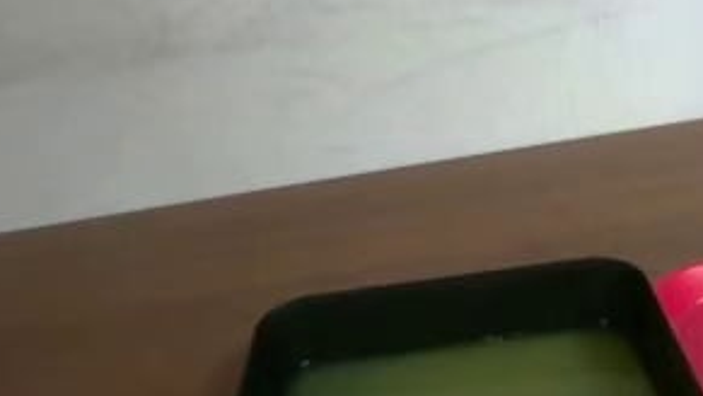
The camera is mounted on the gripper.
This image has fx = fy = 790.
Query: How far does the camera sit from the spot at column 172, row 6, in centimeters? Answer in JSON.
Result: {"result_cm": 58.5}
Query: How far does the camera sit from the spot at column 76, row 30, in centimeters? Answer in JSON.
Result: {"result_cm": 59.5}
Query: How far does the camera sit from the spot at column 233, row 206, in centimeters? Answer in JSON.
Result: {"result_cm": 62.6}
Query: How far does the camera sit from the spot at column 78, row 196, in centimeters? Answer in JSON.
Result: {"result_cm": 65.3}
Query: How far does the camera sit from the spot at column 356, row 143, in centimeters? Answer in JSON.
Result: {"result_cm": 62.8}
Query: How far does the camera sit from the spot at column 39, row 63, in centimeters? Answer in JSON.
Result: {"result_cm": 60.7}
